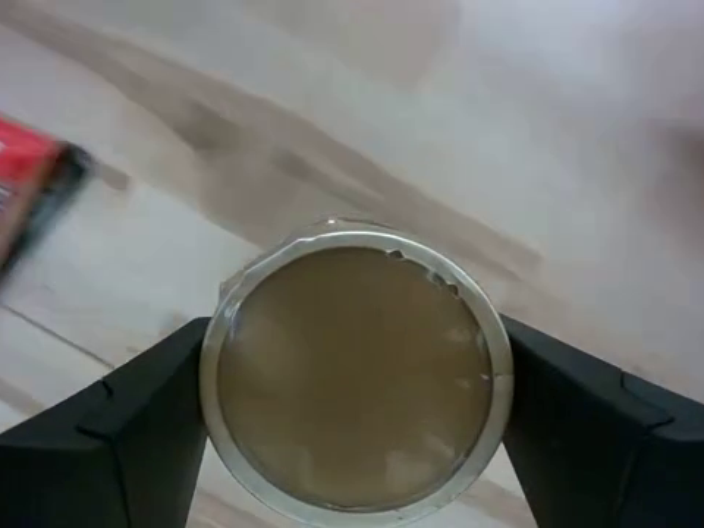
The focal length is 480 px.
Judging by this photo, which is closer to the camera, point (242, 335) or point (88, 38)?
point (242, 335)

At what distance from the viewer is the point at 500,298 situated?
21.7 cm

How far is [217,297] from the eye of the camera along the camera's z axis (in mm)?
216

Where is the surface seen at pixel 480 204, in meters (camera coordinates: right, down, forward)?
(0.055, -0.026, 0.212)

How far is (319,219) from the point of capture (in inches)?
8.41

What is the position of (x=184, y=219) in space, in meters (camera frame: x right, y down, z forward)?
(-0.077, -0.021, 0.214)

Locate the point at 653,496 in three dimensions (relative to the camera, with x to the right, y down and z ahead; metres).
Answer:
(0.040, 0.031, 0.067)

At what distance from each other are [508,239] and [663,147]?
0.073 metres

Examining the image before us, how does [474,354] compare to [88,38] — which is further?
[88,38]

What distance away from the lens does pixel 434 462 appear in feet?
0.302

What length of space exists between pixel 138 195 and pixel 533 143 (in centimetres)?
17.6

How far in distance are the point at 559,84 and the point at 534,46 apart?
0.75 inches

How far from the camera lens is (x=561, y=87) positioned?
0.207 m

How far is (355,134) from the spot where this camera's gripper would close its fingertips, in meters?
0.125

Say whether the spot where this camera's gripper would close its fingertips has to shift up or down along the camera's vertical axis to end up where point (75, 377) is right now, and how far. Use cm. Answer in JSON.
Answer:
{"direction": "down", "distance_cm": 3.8}

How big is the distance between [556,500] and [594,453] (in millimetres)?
17

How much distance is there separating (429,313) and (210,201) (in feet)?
0.494

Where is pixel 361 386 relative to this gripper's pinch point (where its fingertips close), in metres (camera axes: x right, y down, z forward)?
(0.000, 0.005, -0.019)

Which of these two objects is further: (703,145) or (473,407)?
(703,145)

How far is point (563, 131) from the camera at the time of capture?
8.22 inches

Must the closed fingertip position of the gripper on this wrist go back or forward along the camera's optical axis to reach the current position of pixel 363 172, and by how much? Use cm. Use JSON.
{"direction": "forward", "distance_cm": 10.1}

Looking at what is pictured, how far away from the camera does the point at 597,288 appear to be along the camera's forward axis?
0.709 ft

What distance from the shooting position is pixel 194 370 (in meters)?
0.085

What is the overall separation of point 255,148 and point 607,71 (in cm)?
15.2

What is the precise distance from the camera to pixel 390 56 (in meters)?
0.206
